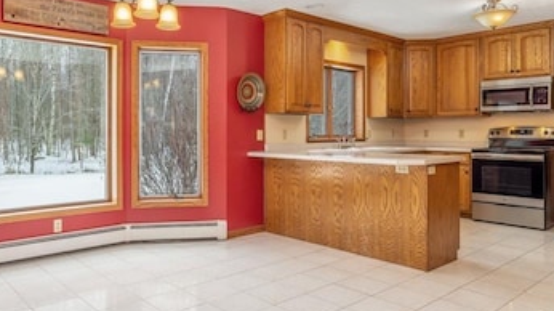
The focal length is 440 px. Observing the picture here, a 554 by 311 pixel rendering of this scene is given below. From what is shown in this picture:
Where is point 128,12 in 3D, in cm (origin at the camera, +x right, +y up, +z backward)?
(-95, 91, -272)

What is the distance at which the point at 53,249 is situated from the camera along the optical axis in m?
3.96

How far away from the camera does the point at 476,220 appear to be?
610 centimetres

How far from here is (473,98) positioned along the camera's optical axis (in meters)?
6.45

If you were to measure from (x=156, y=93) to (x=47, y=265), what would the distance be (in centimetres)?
200

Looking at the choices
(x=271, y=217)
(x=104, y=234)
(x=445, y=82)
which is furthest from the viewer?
(x=445, y=82)

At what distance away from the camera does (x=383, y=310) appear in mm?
3040

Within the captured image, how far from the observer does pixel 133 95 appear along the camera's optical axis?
14.5 ft

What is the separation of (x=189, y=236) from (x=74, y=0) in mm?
2613

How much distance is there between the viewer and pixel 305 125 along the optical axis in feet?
18.4

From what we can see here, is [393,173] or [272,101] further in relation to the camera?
[272,101]

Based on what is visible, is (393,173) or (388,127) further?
(388,127)

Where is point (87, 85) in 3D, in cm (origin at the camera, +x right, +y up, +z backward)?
(-194, 71, -429)

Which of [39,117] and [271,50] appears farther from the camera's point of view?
[271,50]

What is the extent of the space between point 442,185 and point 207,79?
2498 millimetres

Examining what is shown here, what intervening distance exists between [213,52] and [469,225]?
3.78 m

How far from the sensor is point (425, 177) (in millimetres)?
3888

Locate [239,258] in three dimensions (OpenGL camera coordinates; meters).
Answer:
(-0.37, -0.95, -4.10)

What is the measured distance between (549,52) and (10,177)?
6142 millimetres

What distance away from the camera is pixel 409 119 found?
740 centimetres

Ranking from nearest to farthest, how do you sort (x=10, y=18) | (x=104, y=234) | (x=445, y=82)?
(x=10, y=18) → (x=104, y=234) → (x=445, y=82)

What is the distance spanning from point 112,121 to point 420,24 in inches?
156

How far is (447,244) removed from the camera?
13.7 feet
